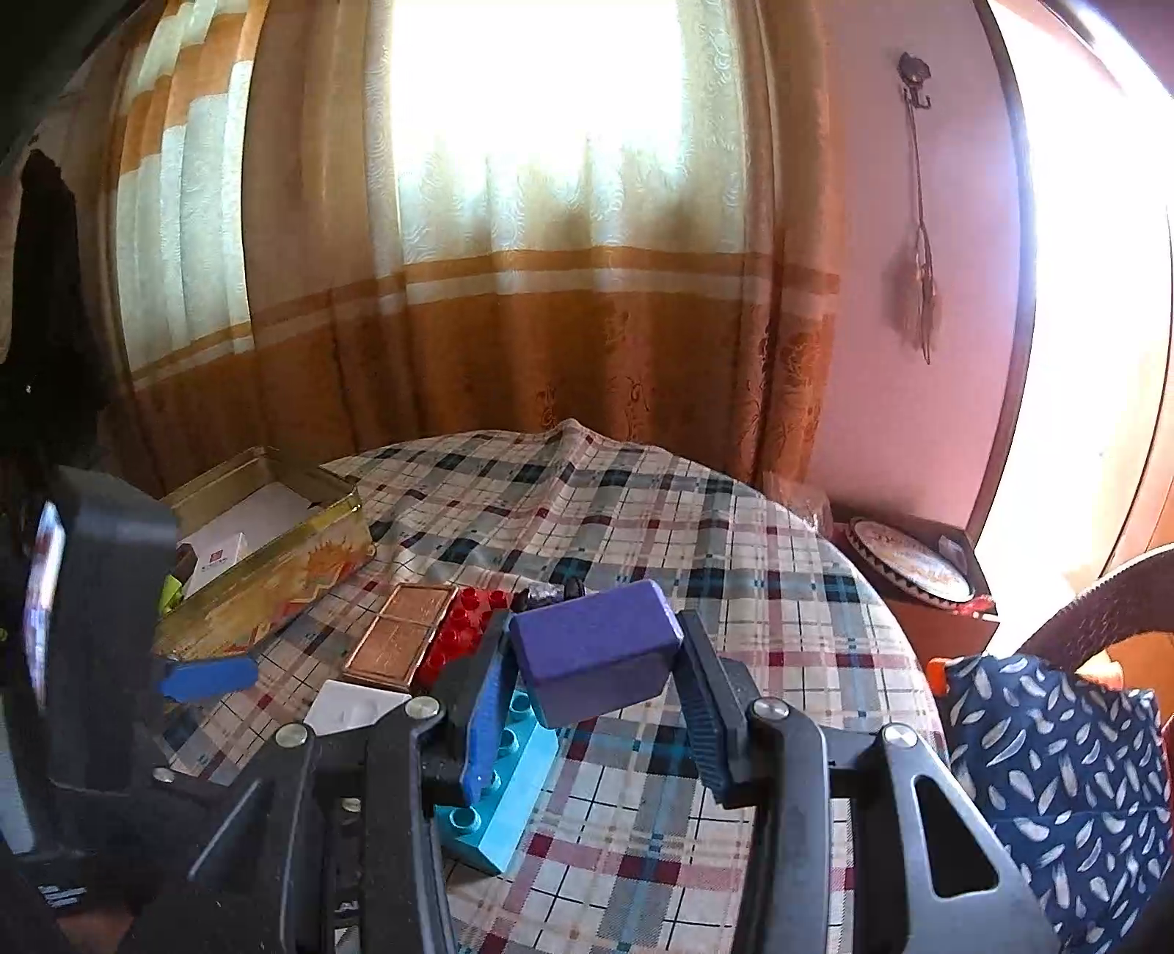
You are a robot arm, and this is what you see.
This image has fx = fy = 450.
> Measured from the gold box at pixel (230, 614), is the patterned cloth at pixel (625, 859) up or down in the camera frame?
down
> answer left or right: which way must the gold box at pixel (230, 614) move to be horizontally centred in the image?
right
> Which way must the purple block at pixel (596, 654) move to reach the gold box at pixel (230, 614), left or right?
left
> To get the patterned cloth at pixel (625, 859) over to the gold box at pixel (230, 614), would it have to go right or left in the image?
left
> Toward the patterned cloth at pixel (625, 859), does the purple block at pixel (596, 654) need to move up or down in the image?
down
